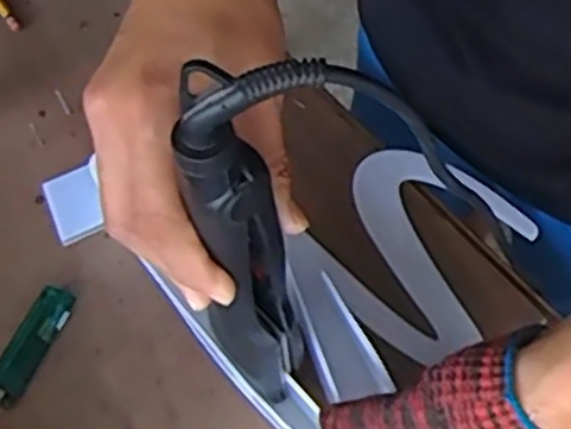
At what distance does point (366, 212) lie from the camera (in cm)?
57.0

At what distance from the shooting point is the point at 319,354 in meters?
0.493

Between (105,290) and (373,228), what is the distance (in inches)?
7.15

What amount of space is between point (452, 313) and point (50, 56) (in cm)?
37.2

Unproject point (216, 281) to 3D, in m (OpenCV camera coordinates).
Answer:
(-0.028, 0.027, 0.355)

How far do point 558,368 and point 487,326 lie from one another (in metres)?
0.163

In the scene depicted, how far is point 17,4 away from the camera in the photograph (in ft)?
2.275

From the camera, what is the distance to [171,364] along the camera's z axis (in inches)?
21.48

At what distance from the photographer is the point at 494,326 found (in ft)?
1.774

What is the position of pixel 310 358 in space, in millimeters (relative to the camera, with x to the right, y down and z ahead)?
(15, 82, 495)

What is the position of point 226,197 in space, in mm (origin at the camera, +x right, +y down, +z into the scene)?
(-21, -7, 314)

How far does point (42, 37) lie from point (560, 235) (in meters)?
0.431

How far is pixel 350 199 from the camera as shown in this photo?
57.2cm

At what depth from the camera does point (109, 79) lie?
1.105 feet

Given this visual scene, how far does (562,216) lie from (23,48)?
436mm

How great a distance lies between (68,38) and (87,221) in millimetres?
169

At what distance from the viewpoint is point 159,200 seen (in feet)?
1.094

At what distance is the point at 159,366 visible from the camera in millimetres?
546
